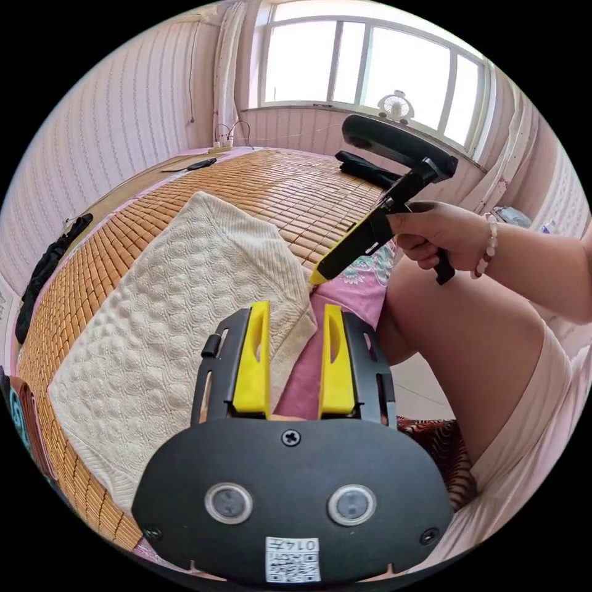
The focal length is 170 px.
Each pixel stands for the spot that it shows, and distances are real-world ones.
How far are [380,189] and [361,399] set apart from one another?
78.0cm

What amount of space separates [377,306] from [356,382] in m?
0.176

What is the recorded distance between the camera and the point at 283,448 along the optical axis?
4.2cm

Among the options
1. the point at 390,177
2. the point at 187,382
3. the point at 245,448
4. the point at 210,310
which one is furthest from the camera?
the point at 390,177

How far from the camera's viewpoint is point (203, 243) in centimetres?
20.8

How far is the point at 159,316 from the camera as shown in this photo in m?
0.143

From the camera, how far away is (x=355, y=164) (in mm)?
606

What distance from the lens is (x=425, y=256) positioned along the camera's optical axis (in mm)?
153

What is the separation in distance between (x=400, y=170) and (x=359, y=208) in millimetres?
1282

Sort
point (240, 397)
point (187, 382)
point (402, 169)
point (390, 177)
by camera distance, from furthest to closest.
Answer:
point (402, 169) > point (390, 177) > point (187, 382) > point (240, 397)

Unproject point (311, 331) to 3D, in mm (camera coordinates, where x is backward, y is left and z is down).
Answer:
(-170, -12, 30)

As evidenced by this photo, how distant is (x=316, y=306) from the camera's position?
19.6 centimetres

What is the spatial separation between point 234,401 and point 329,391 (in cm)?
4.0

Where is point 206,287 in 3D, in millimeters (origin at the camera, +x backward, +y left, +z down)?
(-172, 100, -16)

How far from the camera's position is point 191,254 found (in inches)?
7.67

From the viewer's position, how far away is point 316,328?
0.573 feet

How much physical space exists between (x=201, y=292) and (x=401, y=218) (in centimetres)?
20.7

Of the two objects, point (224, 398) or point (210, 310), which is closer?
point (224, 398)

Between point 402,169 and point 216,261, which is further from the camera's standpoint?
point 402,169

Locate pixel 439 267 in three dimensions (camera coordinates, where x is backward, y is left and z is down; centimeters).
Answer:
(-16.1, -16.5, -4.0)

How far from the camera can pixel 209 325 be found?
0.148 metres

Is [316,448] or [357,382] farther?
[357,382]

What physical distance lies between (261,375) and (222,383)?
18 millimetres
